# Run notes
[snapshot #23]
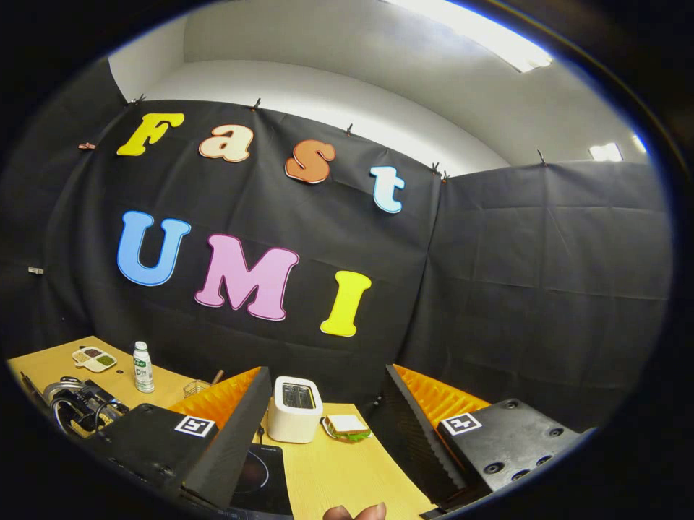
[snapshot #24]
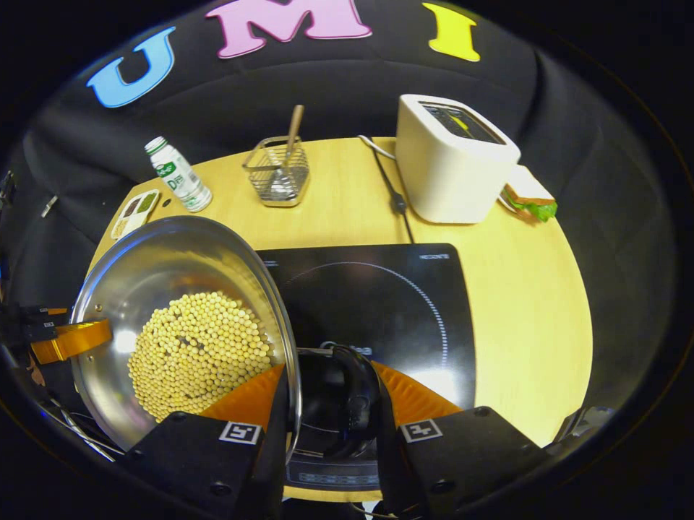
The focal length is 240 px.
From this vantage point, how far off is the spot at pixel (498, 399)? I'd say 19.3 cm.
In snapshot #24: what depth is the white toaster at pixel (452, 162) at The depth is 22.4 cm.
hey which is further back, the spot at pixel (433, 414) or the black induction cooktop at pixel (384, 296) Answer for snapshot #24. The black induction cooktop at pixel (384, 296) lies farther out.
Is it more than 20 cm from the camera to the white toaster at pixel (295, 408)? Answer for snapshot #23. Yep.
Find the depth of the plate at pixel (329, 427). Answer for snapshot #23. That's 50.7 cm.
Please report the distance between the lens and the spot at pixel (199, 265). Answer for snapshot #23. Somewhere near 79.0 cm.
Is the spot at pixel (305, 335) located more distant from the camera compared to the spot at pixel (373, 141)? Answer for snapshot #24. Nope.
